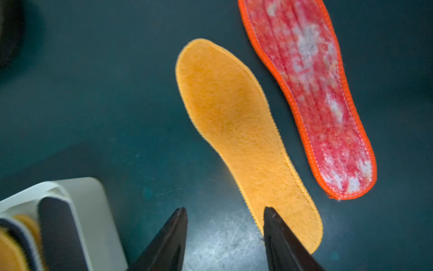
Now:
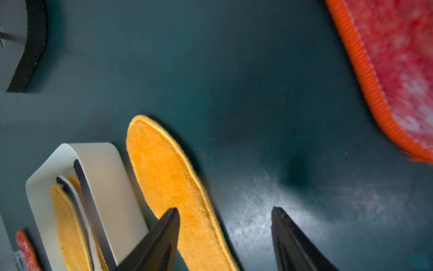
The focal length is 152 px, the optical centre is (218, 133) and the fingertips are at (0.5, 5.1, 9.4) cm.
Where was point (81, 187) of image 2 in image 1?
[41, 229]
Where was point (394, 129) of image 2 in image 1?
[321, 181]
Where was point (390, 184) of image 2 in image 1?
[320, 211]
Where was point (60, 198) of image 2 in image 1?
[3, 246]
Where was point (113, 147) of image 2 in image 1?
[98, 184]
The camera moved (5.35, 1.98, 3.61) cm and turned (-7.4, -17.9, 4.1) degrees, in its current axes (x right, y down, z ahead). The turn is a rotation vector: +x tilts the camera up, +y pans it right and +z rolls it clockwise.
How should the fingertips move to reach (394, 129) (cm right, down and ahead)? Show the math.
Match in image 1: (321, 181)
Lens distortion: small, but non-square pixels can throw off triangulation
Depth ≈ 8.0 cm
Right of the camera = (x − centre x) × depth / focal length = (394 − 218) × 8.0 / 152 = 9.3 cm
Down from the camera = (y − centre y) × depth / focal length = (129 − 133) × 8.0 / 152 = -0.2 cm
Offset = (right, down, depth) − fingertips = (9.3, -0.2, 8.0) − (0.5, 5.1, 9.4) = (8.8, -5.3, -1.4) cm
Would the fingertips close on that exact spot? no
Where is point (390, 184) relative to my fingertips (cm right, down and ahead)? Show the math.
Match in image 1: (320, 211)
Lens distortion: small
With the camera's turn undone = (320, 211) rotated by (7.4, 17.9, -4.1) degrees = (406, 197)
Parallax in x = 406 − 390 = 16 px
Pixels from centre = 406 − 218 = 188 px
Depth = (focal length × move right − pixels from centre × move ahead) / parallax = (152 × 5.35 − 188 × 3.61) / 16 = (813.2 − 678.68) / 16 = 134.52 / 16 = 8.4 cm
Right of the camera = (x − centre x) × depth / focal length = (390 − 218) × 8.4 / 152 = 9.5 cm
Down from the camera = (y − centre y) × depth / focal length = (184 − 133) × 8.4 / 152 = 2.8 cm
Offset = (right, down, depth) − fingertips = (9.5, 2.8, 8.4) − (0.5, 5.1, 9.4) = (9.0, -2.3, -1.0) cm
Would the fingertips close on that exact spot? no
